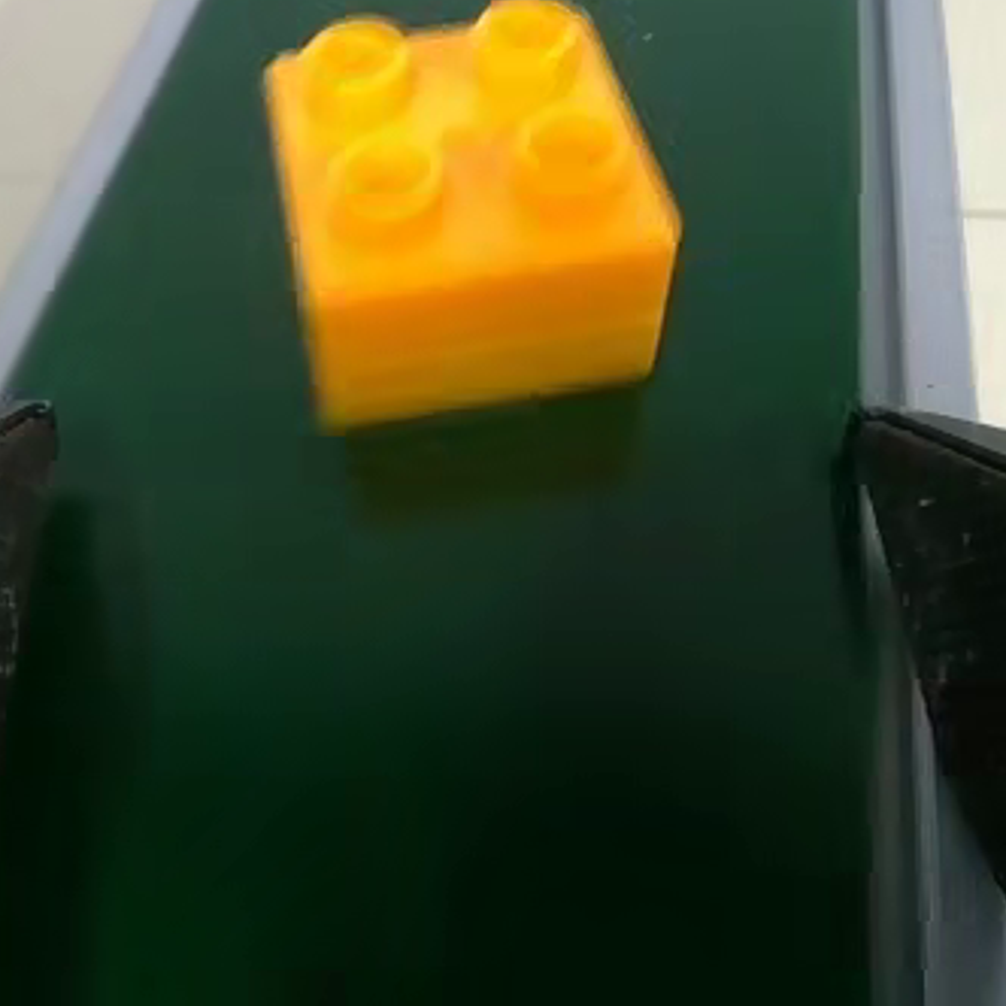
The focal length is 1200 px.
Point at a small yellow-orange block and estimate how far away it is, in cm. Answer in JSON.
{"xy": [474, 210], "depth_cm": 9.9}
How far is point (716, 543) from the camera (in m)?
0.10
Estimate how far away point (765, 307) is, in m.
0.11
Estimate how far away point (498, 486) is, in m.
0.10
